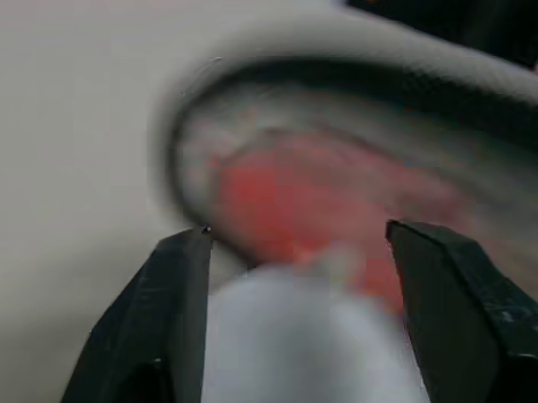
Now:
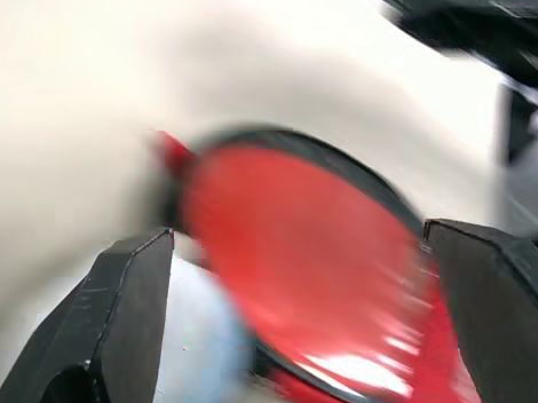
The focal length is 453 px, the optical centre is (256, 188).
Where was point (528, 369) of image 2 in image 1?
on the gripper
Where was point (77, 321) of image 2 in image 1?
on the gripper
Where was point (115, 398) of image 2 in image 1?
on the gripper
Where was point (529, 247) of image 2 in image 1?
on the gripper
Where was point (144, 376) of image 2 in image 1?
on the gripper
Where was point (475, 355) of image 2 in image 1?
on the gripper
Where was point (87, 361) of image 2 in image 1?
on the gripper
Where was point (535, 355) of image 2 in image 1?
on the gripper
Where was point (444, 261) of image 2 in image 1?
on the gripper
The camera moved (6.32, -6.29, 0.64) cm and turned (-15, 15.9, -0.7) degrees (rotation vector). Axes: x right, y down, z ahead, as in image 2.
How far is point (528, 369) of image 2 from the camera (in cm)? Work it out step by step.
Match in image 1: it moves with the camera, so can't triangulate
Depth by eye ~ 6.8 cm
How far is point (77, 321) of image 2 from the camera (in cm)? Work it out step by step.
Match in image 1: it moves with the camera, so can't triangulate
Depth by eye ~ 6.5 cm
